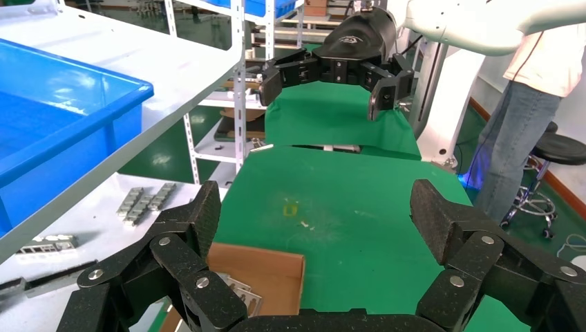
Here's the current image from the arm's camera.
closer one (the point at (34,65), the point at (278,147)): The point at (34,65)
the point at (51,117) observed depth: 38.4 cm
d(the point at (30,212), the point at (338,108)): 119.3 cm
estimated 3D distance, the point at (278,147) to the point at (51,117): 59.8 cm
